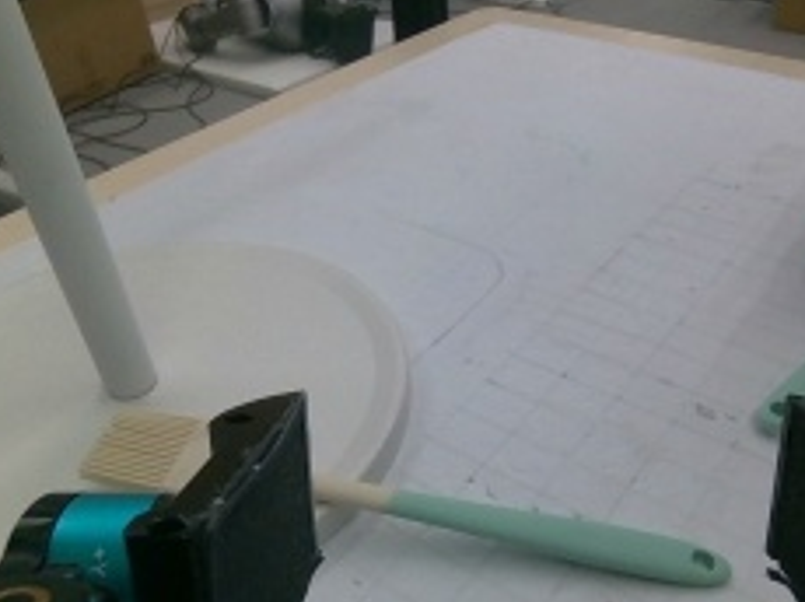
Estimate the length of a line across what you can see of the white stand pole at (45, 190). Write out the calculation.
True span ≈ 1.7 cm
Opposite edges: (26, 198), (81, 176)
Span in the image = √((81 - 26)² + (198 - 176)²) = 59 px
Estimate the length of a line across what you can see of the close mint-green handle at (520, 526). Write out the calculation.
True span ≈ 10.5 cm
Opposite edges: (395, 499), (730, 573)
Span in the image = √((730 - 395)² + (573 - 499)²) = 343 px
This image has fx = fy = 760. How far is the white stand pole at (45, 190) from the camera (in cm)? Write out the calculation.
Distance = focal length × true span / span in the image = 760 × 1.7 / 59 = 21.9 cm
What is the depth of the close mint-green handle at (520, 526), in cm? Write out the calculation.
Distance = focal length × true span / span in the image = 760 × 10.5 / 343 = 23.3 cm
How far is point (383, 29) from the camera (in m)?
2.48
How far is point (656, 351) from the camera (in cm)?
31.8
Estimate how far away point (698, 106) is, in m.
0.52
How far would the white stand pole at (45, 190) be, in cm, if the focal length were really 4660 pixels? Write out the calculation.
Distance = focal length × true span / span in the image = 4660 × 1.7 / 59 = 134.3 cm
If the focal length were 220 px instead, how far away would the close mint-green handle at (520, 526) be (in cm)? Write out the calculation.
Distance = focal length × true span / span in the image = 220 × 10.5 / 343 = 6.7 cm
